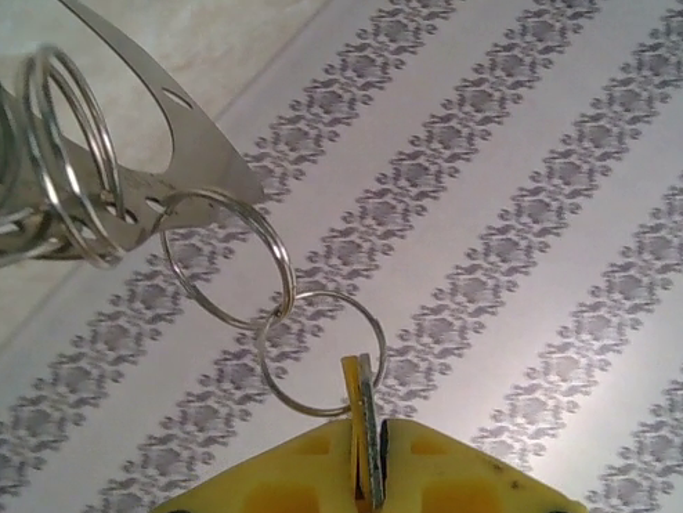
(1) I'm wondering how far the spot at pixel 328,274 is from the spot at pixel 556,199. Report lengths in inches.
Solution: 11.0 in
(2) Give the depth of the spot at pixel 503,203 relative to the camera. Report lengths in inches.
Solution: 24.5 in
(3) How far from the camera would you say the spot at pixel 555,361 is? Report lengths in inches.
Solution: 23.7 in
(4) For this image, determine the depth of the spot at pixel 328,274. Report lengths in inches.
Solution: 24.2 in
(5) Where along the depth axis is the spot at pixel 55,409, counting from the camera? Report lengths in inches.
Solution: 23.6 in
